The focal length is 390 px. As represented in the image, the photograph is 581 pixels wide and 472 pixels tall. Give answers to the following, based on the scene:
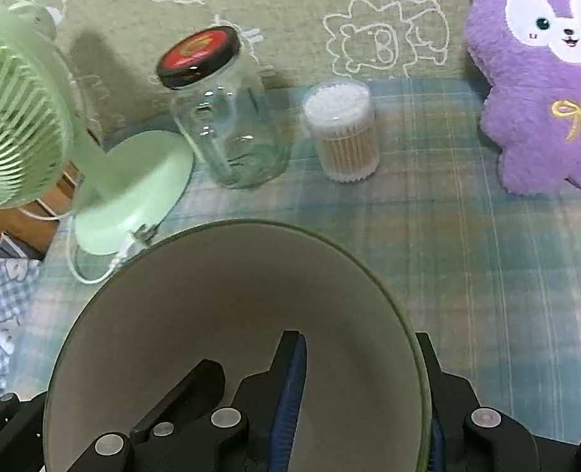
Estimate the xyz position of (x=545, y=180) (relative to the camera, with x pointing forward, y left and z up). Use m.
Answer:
(0.252, -0.196, 0.045)

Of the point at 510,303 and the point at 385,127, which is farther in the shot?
the point at 385,127

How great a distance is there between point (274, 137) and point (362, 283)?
26.6cm

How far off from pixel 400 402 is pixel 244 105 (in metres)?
0.26

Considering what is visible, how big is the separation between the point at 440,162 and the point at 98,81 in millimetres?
435

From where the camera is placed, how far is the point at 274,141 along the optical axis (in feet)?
1.13

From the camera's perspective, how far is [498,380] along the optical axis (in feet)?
0.69

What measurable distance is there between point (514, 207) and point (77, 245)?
45.4 cm

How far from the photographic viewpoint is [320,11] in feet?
1.10

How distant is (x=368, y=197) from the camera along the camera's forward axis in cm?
32.2

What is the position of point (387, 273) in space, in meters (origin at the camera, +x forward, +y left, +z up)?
(0.279, -0.071, -0.028)

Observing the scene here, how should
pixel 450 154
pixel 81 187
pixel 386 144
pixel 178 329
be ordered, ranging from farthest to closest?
pixel 81 187, pixel 386 144, pixel 450 154, pixel 178 329

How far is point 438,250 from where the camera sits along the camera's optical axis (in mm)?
276

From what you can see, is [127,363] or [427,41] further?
[427,41]

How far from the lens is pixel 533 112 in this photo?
233mm

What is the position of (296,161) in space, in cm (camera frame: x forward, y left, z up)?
(37.1, -0.5, 7.1)

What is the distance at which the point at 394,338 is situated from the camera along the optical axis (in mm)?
93

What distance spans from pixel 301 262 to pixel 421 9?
31.7 centimetres

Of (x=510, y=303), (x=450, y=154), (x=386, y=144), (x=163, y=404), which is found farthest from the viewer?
(x=386, y=144)

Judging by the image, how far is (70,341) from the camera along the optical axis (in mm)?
124

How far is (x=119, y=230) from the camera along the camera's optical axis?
1.235ft

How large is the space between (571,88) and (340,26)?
22.8 cm

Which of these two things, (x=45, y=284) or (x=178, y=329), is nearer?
(x=178, y=329)
